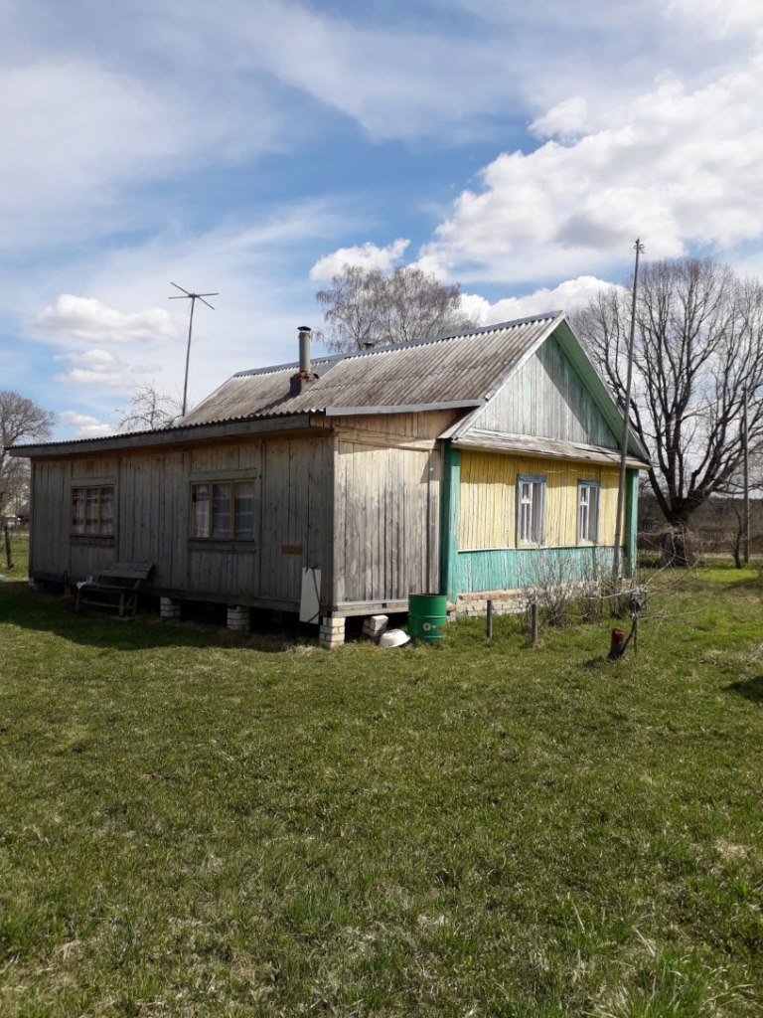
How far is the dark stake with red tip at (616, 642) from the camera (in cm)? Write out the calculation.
Opposite edges: (619, 628), (614, 661)
Physical span ≈ 39.8 cm
Span in pixels = sqrt((619 - 614)^2 + (661 - 628)^2) = 33 px
Focal length ≈ 770 px
Distance from the camera = focal length * physical span / span in pixels = 770 * 39.8 / 33 = 928.7 cm
